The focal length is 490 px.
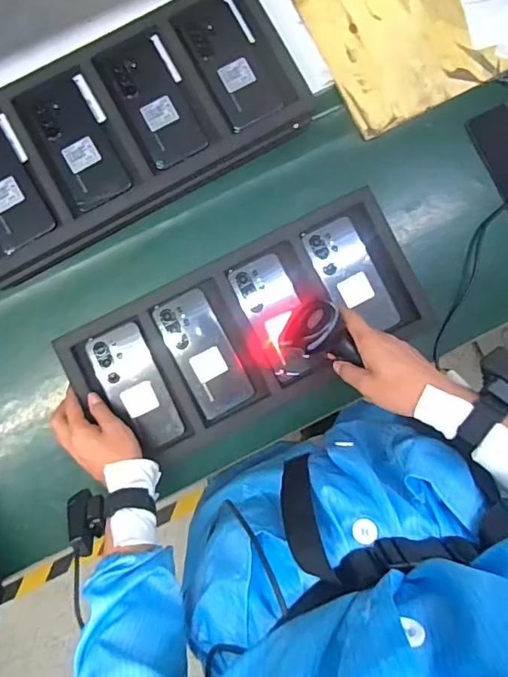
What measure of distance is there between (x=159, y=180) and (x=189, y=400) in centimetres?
29.9

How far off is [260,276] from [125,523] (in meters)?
0.352

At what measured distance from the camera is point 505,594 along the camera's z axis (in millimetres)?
310

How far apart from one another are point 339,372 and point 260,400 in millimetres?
144

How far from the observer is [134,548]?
0.537 meters

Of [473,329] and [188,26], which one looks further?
[473,329]

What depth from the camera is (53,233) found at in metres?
0.610

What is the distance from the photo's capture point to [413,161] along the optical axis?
2.379 feet

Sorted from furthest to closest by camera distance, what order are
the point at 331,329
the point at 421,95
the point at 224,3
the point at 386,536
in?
the point at 421,95 > the point at 224,3 > the point at 331,329 > the point at 386,536

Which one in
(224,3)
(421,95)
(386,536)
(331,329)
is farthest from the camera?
(421,95)

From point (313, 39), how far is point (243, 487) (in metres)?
0.636

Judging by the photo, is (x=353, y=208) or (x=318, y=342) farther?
(x=353, y=208)

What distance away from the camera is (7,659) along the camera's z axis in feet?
5.115

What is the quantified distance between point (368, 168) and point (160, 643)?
62.9 centimetres

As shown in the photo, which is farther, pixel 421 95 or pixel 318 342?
pixel 421 95

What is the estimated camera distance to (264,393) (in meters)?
0.693

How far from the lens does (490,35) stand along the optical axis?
0.738 metres

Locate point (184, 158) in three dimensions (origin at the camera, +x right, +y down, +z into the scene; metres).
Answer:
(-0.092, -0.240, 0.629)

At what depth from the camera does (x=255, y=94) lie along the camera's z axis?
2.085 feet

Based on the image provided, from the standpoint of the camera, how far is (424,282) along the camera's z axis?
74.2 centimetres

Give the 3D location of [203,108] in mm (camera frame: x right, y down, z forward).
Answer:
(-67, -307, 628)

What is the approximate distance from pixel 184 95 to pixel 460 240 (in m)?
0.451

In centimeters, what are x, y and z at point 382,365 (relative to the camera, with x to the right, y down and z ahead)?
(13.5, 2.6, 53.9)
